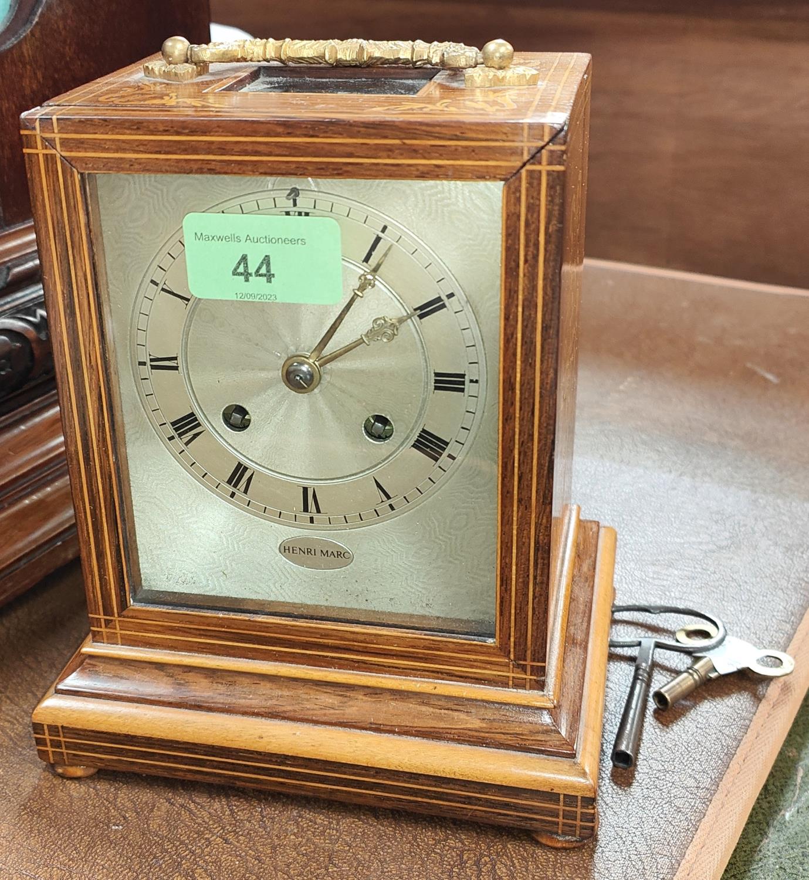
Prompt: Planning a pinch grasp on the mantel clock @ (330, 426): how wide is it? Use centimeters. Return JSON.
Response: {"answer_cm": 15}

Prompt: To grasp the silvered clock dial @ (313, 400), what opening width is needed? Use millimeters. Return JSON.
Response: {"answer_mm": 119}

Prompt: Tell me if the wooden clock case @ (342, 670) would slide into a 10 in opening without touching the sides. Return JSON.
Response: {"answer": true}

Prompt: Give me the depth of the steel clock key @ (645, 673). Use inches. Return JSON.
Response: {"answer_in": 25}

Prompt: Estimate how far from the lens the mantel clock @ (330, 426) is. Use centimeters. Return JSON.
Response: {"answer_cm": 56}

